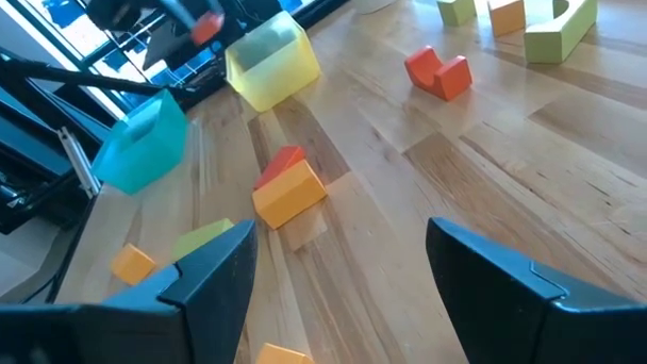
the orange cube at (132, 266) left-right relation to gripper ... left
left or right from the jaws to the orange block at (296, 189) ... left
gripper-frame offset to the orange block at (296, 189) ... 2.5 cm to the left / 6.6 cm down / 18.6 cm forward
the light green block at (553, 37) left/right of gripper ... right
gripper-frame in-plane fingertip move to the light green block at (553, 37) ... 18.3 cm to the right / 6.1 cm up
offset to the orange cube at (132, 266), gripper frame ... 20.3 cm to the left / 16.6 cm down / 21.2 cm forward
